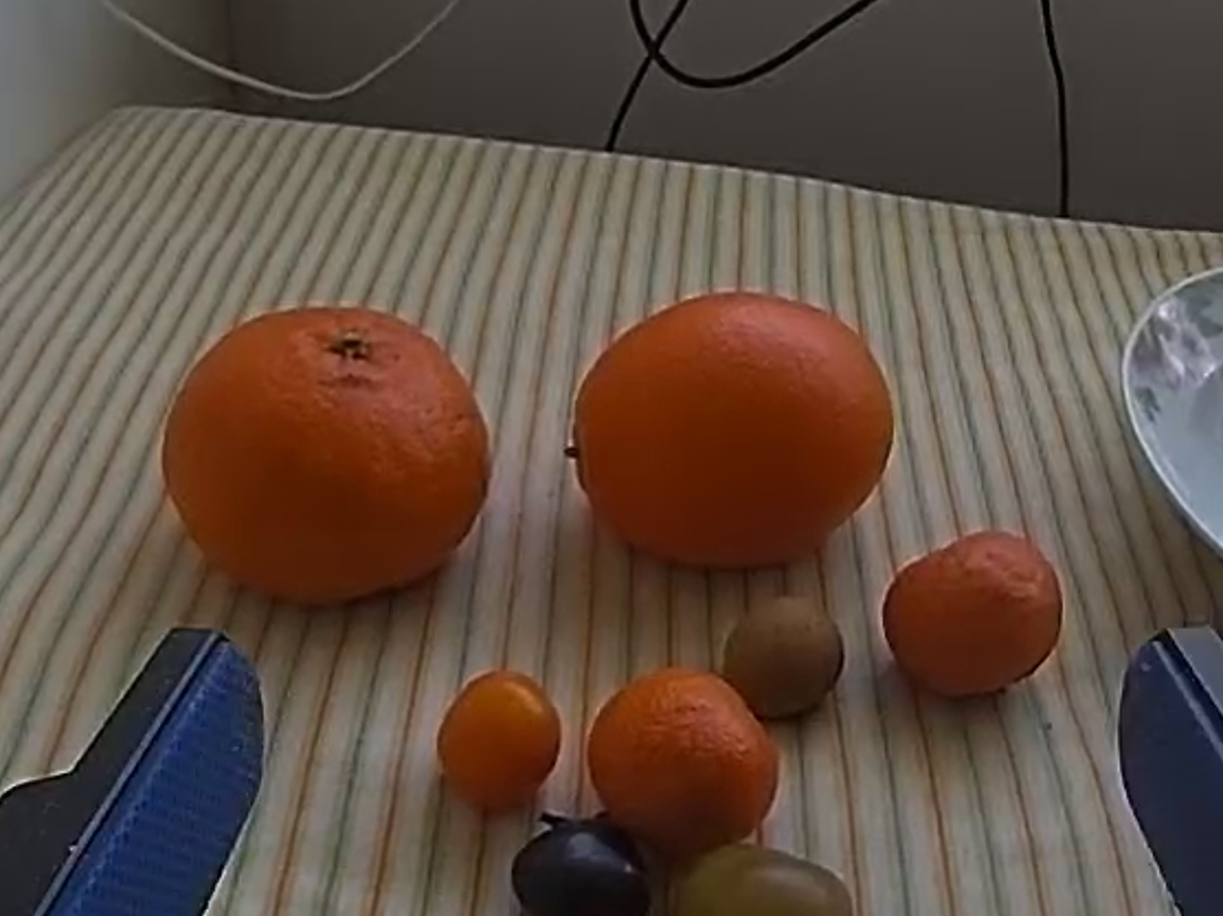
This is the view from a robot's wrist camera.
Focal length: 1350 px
<question>If a line-scan sensor read this frame column by column starting from the left edge, which would it capture first, the brown round fruit at column 780, row 653 or the tiny orange fruit at column 495, row 734?</question>
<answer>the tiny orange fruit</answer>
<question>Approaching the dark plum to sweep it apart from the small mandarin at column 973, row 609: come at it from the left or right, in camera terms?</question>
<answer>right</answer>
<question>Tracing a straight line with your finger from the dark plum toward the brown round fruit at column 780, row 653, do you move left or right?</question>
<answer>right</answer>
<question>Counting pixel rows from the top of the image, which of the dark plum or the tiny orange fruit at column 495, row 734 has the higher row index?</question>
<answer>the dark plum</answer>
<question>If a printed copy of the photo were rotated by 180 degrees once, where would the small mandarin at column 973, row 609 be, right or left?</question>
<answer>left</answer>
